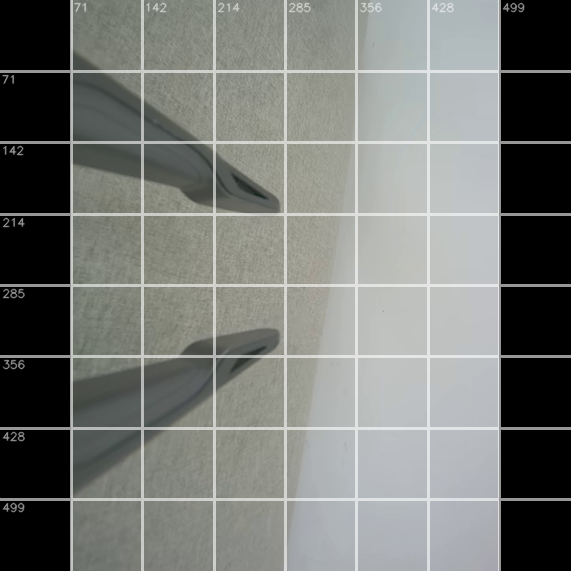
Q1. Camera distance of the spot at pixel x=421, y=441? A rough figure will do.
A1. 38 centimeters.

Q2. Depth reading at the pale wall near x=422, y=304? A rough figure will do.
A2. 41 centimeters.

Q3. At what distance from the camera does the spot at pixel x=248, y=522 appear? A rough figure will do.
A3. 23 centimeters.

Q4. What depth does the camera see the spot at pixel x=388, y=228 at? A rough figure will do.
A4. 46 centimeters.

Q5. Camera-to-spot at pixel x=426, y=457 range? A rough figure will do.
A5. 37 centimeters.

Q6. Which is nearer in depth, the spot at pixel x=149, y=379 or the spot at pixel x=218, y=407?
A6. The spot at pixel x=149, y=379.

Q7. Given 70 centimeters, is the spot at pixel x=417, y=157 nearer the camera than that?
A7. Yes.

